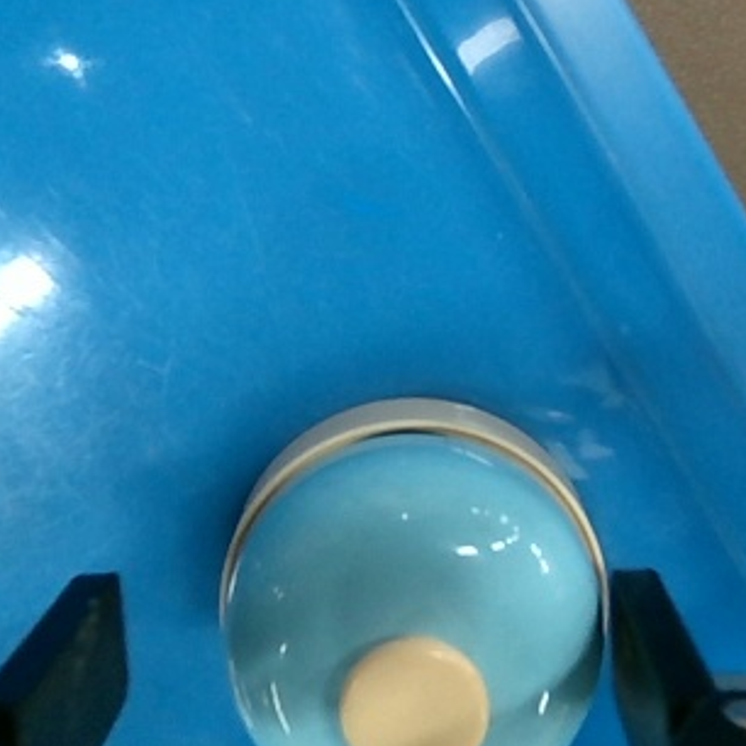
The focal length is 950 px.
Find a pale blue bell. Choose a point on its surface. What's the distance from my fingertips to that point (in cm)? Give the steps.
Where the fingertips would meet: at (365, 598), depth ≈ 16.4 cm
Pale blue bell: at (410, 644), depth ≈ 12.6 cm
Ahead = object depth - fingertip depth = 12.6 - 16.4 = -3.8 cm
Right of the fingertips ≈ 0.9 cm
Down from the fingertips ≈ -0.7 cm
Distance = √(ahead² + right² + down²) = √((-3.8)² + 0.9² + (-0.7)²) = 4.0 cm
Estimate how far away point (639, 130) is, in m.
0.130
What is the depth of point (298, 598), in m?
0.134
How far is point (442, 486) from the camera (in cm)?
13.9
